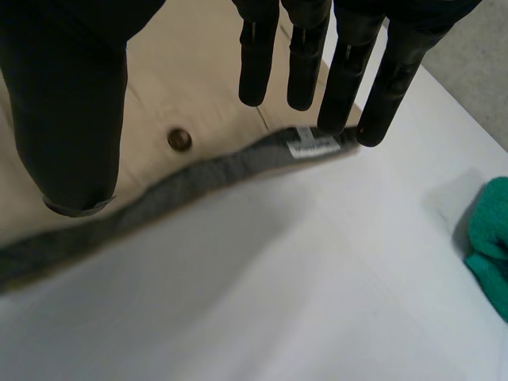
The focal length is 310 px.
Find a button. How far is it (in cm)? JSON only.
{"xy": [178, 140], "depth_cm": 24.0}
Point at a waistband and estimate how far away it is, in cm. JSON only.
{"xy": [238, 162], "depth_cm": 25.6}
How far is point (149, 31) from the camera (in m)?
0.287
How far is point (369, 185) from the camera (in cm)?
32.5
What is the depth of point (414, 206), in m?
0.346
